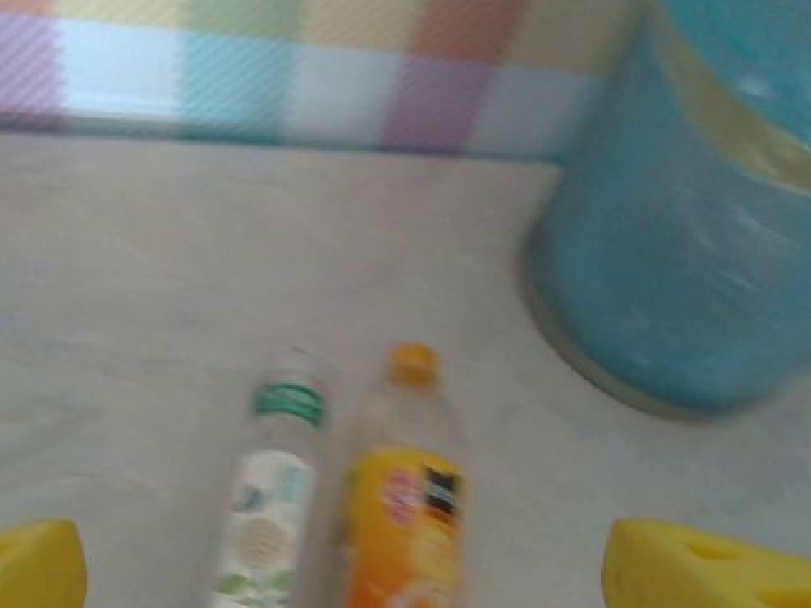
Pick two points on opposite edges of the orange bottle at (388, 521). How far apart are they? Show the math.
Physical span ~ 5.9 cm
Endpoints: (342, 521), (465, 521)
Apparent span = 465 - 342 = 123 px
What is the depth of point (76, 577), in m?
0.09
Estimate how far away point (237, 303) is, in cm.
42.3
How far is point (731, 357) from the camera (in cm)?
38.1
